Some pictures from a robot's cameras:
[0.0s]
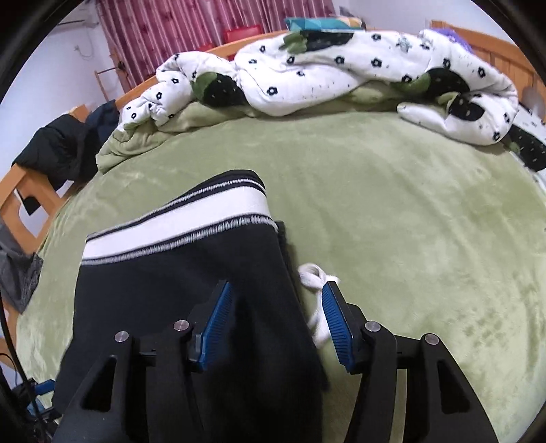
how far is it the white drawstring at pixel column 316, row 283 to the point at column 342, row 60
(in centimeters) 48.7
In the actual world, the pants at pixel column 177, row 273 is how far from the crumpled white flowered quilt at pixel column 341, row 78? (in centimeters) 50.8
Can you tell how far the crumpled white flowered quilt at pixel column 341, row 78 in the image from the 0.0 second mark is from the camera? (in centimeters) 37.9
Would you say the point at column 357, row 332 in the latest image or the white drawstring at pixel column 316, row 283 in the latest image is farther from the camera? white drawstring at pixel column 316, row 283 in the latest image
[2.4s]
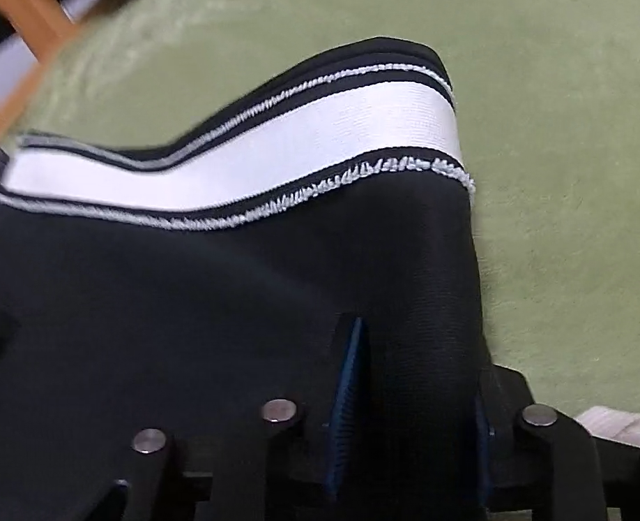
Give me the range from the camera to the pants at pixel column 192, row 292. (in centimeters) 16.7
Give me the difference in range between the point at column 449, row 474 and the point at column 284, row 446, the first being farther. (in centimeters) 2.0
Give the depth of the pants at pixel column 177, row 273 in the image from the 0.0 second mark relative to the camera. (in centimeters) 16.0
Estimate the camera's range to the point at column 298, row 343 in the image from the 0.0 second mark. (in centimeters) 12.1
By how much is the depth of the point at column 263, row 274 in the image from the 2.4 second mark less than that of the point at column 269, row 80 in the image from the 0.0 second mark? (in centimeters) 26.1
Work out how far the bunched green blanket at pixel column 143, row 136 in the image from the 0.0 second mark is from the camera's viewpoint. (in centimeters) 56.4
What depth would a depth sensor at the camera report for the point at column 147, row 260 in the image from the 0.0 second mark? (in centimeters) 17.1
